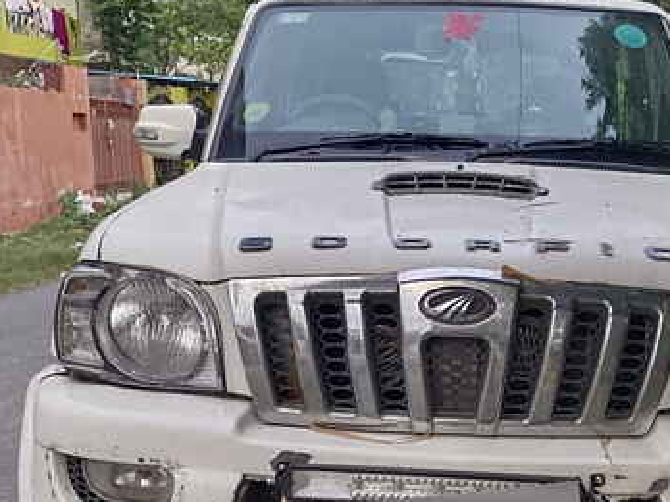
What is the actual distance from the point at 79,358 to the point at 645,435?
1277mm

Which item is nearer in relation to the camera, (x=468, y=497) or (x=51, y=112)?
(x=468, y=497)

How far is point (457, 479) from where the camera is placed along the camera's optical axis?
2.07 meters

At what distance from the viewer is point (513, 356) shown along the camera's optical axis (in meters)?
2.12

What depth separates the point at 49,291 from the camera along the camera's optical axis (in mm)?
9882

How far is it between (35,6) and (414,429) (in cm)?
2392

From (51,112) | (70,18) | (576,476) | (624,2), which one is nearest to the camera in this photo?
(576,476)

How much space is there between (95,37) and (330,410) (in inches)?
1092

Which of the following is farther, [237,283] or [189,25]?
[189,25]

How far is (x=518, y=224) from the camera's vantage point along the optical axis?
92.1 inches

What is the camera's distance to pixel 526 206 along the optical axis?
2478mm

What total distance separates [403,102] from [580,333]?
1.31m

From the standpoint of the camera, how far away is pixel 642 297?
2.11 m

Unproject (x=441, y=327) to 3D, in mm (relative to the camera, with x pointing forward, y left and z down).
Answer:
(2085, -222, 160)

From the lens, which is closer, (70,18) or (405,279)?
(405,279)

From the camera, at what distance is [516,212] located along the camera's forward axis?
2428 mm

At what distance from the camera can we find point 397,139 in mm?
3063

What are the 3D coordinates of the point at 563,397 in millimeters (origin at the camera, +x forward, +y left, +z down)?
(2130, -491, 315)

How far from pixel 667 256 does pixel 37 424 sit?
56.9 inches

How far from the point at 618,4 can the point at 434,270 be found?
1.86 metres

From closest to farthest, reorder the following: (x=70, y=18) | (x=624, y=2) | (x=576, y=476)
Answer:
(x=576, y=476) < (x=624, y=2) < (x=70, y=18)

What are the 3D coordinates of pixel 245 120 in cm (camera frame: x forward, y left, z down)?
(326, 28, -41)

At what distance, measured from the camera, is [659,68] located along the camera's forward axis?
3.31 metres
